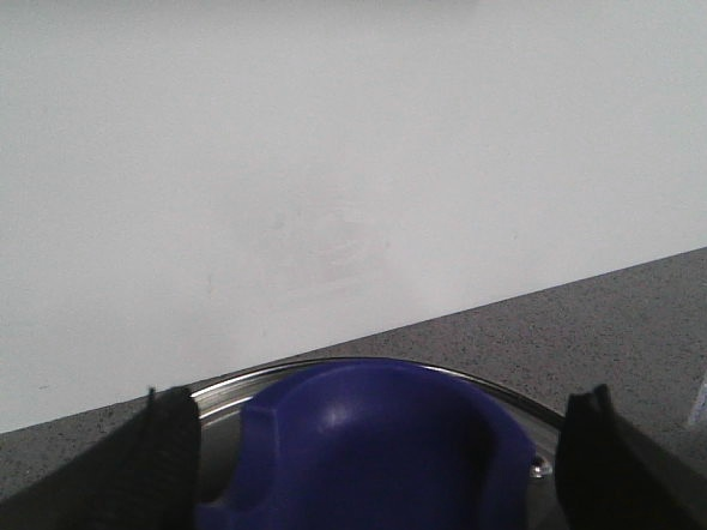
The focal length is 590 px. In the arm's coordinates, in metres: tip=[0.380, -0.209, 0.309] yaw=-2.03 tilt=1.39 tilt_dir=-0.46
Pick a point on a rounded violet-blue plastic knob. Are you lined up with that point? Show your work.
Rounded violet-blue plastic knob: at (381, 467)
Going straight down, the gripper lands at: (381, 438)
Error right in the image: about 0.000 m
Error up in the image: about -0.004 m
Image right, in the arm's axes = (cos(yaw), sin(yaw)) = (cos(-2.03), sin(-2.03)) = (-0.443, -0.896)
Image up, in the arm's axes = (-sin(yaw), cos(yaw)) = (0.896, -0.443)
Move = error right * image right + error up * image up = 0.000 * (-0.443, -0.896) + (-0.004) * (0.896, -0.443) = (-0.004, 0.002) m
Target = tip + move = (0.380, -0.209) + (-0.004, 0.002) = (0.376, -0.207) m
Distance to move = sqrt((-0.004)^2 + 0.002^2) = 0.004 m
Lined up (within 0.02 m)? 0.004 < 0.02, so yes
